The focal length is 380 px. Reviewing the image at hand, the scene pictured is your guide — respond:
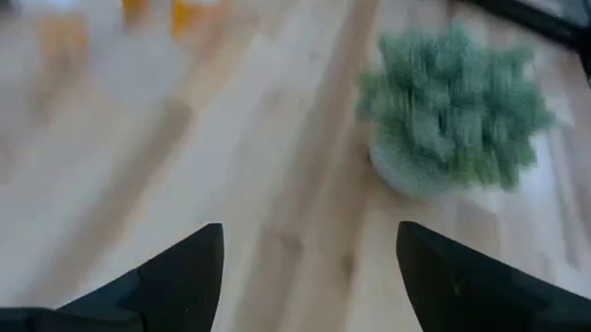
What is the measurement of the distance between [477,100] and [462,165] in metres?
0.049

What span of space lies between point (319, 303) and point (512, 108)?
0.201 m

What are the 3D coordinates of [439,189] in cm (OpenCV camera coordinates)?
(12.0, 2.0, 32.0)

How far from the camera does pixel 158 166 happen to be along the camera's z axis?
0.296m

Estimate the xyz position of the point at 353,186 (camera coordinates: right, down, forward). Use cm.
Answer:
(5.2, 1.9, 34.6)

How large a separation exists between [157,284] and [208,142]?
265 millimetres

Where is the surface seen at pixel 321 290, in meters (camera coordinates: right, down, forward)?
(0.018, 0.092, 0.275)

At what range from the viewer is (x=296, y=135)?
36.1cm

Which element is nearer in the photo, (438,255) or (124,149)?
(438,255)

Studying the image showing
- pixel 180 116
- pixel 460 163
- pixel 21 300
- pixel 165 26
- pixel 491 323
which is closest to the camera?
pixel 491 323

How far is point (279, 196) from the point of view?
313 millimetres

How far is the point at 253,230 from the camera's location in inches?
11.32

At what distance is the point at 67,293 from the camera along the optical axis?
22.4cm

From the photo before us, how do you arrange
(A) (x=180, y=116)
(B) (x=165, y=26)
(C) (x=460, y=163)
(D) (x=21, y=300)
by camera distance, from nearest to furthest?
(D) (x=21, y=300), (C) (x=460, y=163), (A) (x=180, y=116), (B) (x=165, y=26)

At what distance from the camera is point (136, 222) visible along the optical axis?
26.3 cm

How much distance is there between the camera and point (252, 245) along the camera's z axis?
0.918 feet

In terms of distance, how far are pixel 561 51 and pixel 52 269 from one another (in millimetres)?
790

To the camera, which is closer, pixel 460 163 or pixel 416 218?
pixel 460 163

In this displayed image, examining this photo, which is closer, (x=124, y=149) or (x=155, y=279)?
(x=155, y=279)

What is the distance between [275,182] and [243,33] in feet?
0.679

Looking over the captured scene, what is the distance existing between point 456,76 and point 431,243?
234mm

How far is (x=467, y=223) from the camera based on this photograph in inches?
14.33

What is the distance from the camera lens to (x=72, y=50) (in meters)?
0.338
